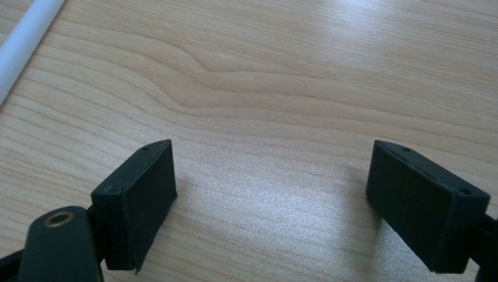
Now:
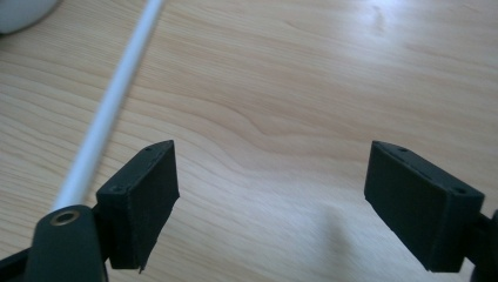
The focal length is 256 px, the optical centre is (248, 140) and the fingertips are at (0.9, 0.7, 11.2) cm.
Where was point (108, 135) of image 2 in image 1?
[20, 72]
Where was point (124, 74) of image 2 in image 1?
[47, 6]
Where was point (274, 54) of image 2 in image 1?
out of view
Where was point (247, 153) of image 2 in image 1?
[187, 90]
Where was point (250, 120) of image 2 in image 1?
[194, 56]
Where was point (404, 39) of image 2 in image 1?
out of view
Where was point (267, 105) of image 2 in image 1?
[215, 41]
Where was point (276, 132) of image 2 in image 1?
[223, 69]
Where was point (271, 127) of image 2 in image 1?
[219, 64]
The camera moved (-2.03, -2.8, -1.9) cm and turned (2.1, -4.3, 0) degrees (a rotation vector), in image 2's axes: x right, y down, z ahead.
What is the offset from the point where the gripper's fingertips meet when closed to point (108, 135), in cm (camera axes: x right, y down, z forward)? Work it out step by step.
In image 1: (20, 72)
Lens distortion: small
Corrected for the turn = (20, 72) rotated by (-2.1, 4.3, 0) degrees = (54, 86)
Shift in x = 54 - 108 = -54 px
Pixels from centre = 54 - 248 = -194 px
Depth = (focal length · move right - pixels from centre · move ahead) / shift = (256 · (-2.03) - (-194) · (-1.9)) / (-54) = (-519.68 - 368.6) / (-54) = -888.28 / (-54) = 16.4 cm
Right of the camera = (x - centre x) · depth / focal length = (108 - 248) · 16.4 / 256 = -9.0 cm
Down from the camera = (y - centre y) · depth / focal length = (135 - 140) · 16.4 / 256 = -0.3 cm
Offset = (right, down, depth) - fingertips = (-9.0, -0.3, 16.4) - (0.9, 0.7, 11.2) = (-9.9, -1.0, 5.2) cm
Between the fingers? no
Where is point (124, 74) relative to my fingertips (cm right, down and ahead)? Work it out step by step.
In image 1: (47, 6)
Lens distortion: small
Corrected for the turn = (47, 6) rotated by (-2.1, 4.3, 0) degrees = (79, 24)
Shift in y = 24 - 74 = -50 px
Pixels from centre = 24 - 140 = -116 px
Depth = (focal length · move down - pixels from centre · move ahead) / shift = (256 · (-2.8) - (-116) · (-1.9)) / (-50) = (-716.8 - 220.4) / (-50) = -937.2 / (-50) = 18.7 cm
Right of the camera = (x - centre x) · depth / focal length = (124 - 248) · 18.7 / 256 = -9.1 cm
Down from the camera = (y - centre y) · depth / focal length = (74 - 140) · 18.7 / 256 = -4.8 cm
Offset = (right, down, depth) - fingertips = (-9.1, -4.8, 18.7) - (0.9, 0.7, 11.2) = (-10.0, -5.5, 7.5) cm
Between the fingers? no
